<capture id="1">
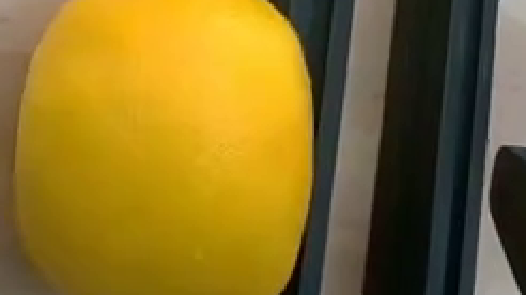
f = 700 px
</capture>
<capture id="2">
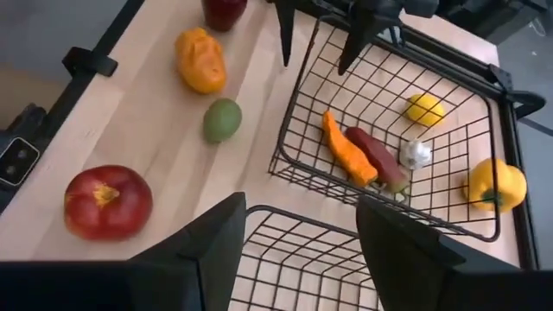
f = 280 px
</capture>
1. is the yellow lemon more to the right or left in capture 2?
Right
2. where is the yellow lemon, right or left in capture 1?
Left
